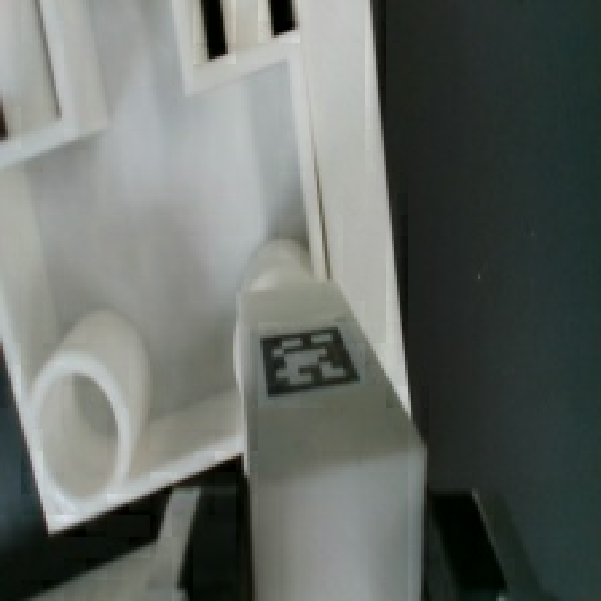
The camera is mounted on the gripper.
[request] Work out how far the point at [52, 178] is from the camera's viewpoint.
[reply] Maybe 14.9 centimetres.
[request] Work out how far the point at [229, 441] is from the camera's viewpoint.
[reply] Maybe 14.4 centimetres.
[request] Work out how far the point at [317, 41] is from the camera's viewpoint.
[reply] Maybe 12.4 centimetres.
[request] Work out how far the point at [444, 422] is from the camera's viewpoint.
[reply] Maybe 17.9 centimetres.
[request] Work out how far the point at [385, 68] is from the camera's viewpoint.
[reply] Maybe 15.4 centimetres.
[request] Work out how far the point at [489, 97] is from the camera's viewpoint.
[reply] Maybe 15.9 centimetres.
